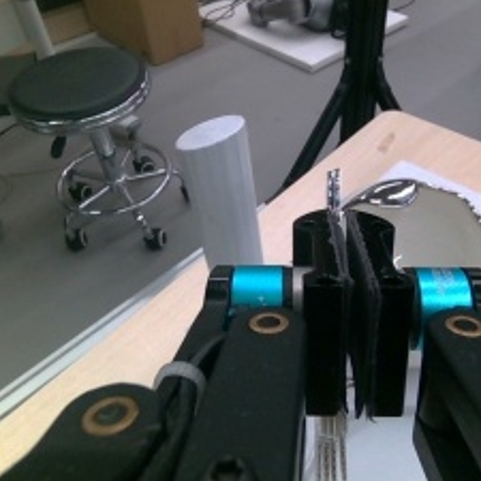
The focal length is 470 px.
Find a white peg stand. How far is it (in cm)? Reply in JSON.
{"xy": [210, 146], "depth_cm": 12.5}
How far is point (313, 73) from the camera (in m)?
1.984
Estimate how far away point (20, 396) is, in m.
1.007
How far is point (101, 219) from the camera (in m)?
1.380
